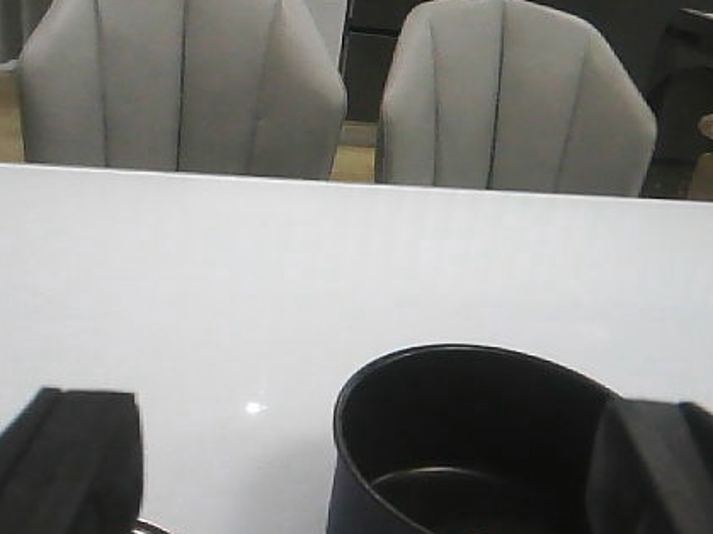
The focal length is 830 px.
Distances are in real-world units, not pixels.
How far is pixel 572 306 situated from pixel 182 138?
832 millimetres

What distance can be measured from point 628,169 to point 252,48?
0.652 m

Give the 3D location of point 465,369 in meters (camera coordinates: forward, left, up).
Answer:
(0.473, -0.062, -0.058)

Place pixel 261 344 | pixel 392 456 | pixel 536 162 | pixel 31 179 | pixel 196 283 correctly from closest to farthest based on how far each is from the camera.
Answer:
1. pixel 392 456
2. pixel 261 344
3. pixel 196 283
4. pixel 31 179
5. pixel 536 162

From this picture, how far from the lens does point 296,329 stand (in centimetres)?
64.3

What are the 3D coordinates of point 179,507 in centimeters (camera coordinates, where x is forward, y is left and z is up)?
(45.4, 9.5, -12.9)

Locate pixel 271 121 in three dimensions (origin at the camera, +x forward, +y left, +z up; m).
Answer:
(1.338, 0.136, 0.234)

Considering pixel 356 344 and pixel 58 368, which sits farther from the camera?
pixel 356 344

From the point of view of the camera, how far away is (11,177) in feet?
2.719

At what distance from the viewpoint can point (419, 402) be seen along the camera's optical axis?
475 millimetres

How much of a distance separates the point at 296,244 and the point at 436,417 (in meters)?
0.334

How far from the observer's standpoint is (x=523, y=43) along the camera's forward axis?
4.685 feet

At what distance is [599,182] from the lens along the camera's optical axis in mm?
1421

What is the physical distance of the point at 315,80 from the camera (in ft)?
4.254

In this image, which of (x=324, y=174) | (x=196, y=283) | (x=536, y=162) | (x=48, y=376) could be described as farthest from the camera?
(x=536, y=162)

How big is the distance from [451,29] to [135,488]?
1.366 metres

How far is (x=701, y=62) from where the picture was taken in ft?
7.350

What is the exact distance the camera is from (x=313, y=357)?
60.8 cm

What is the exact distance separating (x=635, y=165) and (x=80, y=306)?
103.3 centimetres

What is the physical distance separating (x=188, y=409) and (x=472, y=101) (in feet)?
3.301

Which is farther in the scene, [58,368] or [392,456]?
[58,368]

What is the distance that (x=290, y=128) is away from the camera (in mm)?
1326

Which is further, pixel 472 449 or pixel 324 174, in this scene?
pixel 324 174
